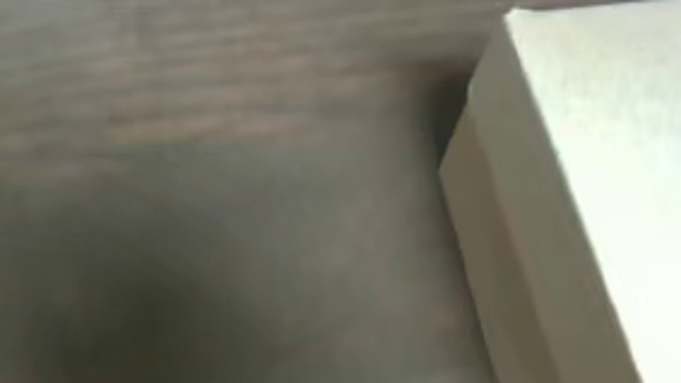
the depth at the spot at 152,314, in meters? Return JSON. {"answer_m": 0.305}
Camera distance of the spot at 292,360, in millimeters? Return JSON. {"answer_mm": 302}
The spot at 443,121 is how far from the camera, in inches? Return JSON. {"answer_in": 14.4}
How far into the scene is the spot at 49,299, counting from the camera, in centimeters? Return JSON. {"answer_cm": 30.3}
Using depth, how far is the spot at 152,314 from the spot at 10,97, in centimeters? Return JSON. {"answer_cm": 12.6}
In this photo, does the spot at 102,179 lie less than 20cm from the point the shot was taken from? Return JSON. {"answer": false}
